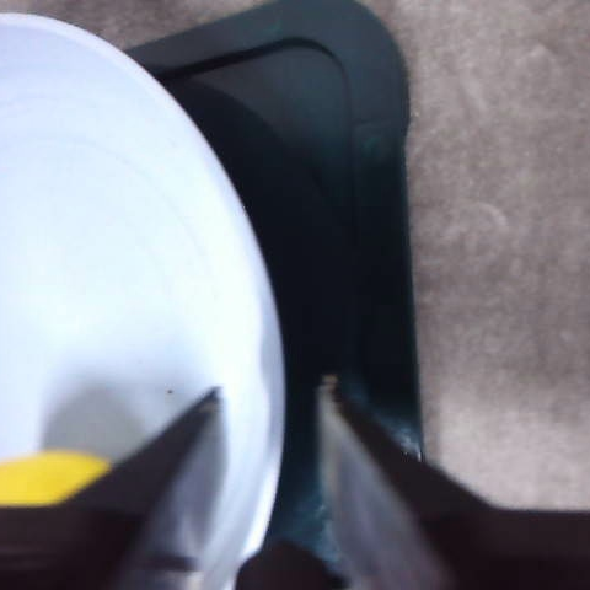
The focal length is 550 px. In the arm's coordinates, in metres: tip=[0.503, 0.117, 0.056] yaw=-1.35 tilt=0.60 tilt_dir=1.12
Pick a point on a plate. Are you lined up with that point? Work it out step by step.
Plate: at (54, 245)
Spot straight below the gripper: (277, 426)
Gap right in the picture ≈ -0.093 m
Gap up in the picture ≈ 0.043 m
Picture right, in the arm's axes = (cos(yaw), sin(yaw)) = (cos(-1.35), sin(-1.35)) = (0.219, -0.976)
Picture up, in the arm's axes = (-sin(yaw), cos(yaw)) = (0.976, 0.219)
Move = gap right · picture right + gap up · picture up = -0.093 · (0.219, -0.976) + 0.043 · (0.976, 0.219) = (0.022, 0.100) m
Target = tip + move = (0.503, 0.117) + (0.022, 0.100) = (0.525, 0.217) m
Distance to move = √(0.022² + 0.100²) = 0.102 m
Lined up (within 0.02 m)? 0.102 ≥ 0.02, so no
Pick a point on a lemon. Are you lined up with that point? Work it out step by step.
Lemon: at (30, 478)
Spot straight below the gripper: (277, 426)
Gap right in the picture ≈ -0.073 m
Gap up in the picture ≈ -0.023 m
Picture right, in the arm's axes = (cos(yaw), sin(yaw)) = (cos(-1.35), sin(-1.35)) = (0.219, -0.976)
Picture up, in the arm's axes = (-sin(yaw), cos(yaw)) = (0.976, 0.219)
Move = gap right · picture right + gap up · picture up = -0.073 · (0.219, -0.976) + (-0.023) · (0.976, 0.219) = (-0.038, 0.066) m
Target = tip + move = (0.503, 0.117) + (-0.038, 0.066) = (0.465, 0.183) m
Distance to move = √((-0.038)² + 0.066²) = 0.076 m
Lined up (within 0.02 m)? 0.076 ≥ 0.02, so no
